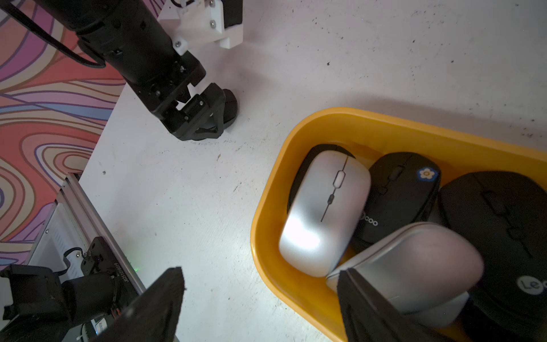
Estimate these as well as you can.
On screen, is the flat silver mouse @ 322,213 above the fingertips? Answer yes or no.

Yes

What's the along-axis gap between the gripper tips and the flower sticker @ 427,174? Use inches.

3.0 inches

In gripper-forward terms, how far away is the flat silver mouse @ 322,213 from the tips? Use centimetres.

7.2 centimetres

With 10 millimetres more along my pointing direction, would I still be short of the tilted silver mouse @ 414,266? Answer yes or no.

Yes

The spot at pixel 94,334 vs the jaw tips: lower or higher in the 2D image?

Lower

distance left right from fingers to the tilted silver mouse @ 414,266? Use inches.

4.0 inches right

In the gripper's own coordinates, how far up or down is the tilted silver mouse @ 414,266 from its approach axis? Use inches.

1.0 inches down

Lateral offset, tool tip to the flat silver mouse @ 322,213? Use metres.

0.049 metres right

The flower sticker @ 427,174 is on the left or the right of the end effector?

Right

